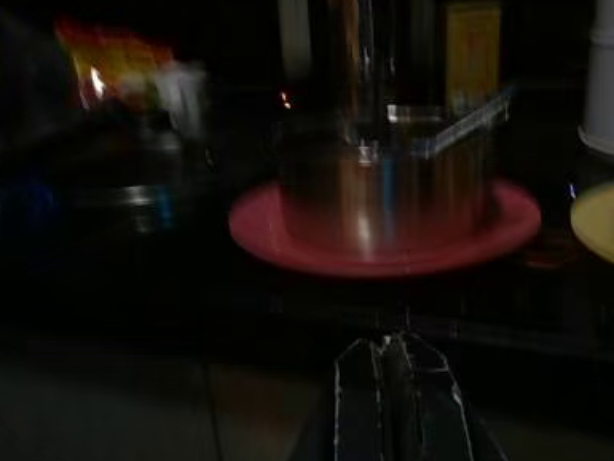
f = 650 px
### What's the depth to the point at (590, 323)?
around 12.7 inches

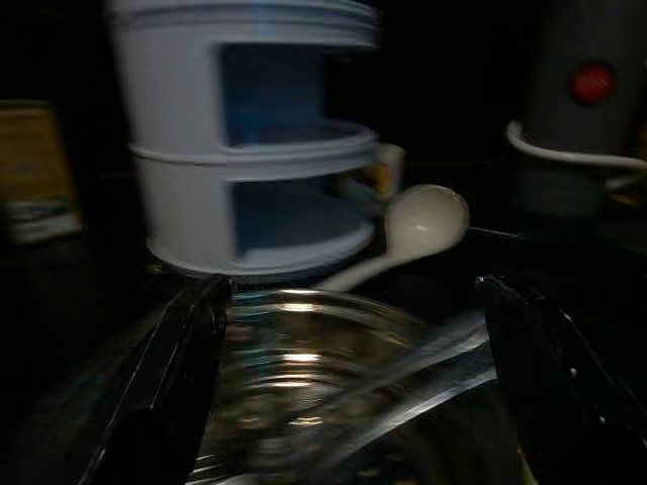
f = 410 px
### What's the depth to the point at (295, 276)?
around 14.4 inches

